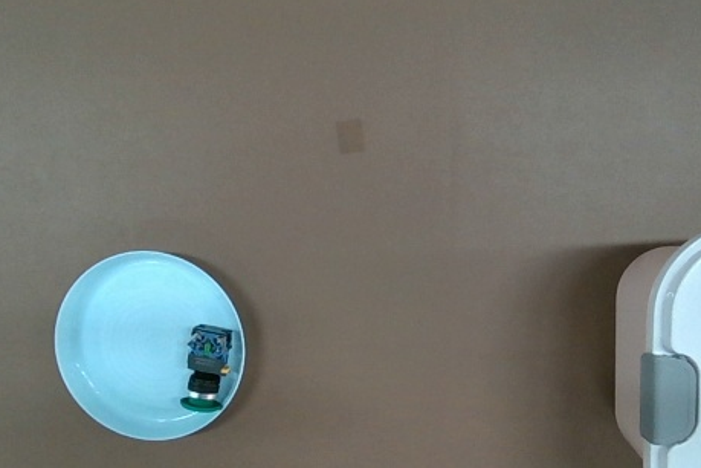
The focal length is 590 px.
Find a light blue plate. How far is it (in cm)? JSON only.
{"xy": [129, 314], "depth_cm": 57.3}
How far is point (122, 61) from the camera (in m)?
0.544
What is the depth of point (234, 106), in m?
0.545
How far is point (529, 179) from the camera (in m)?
0.542
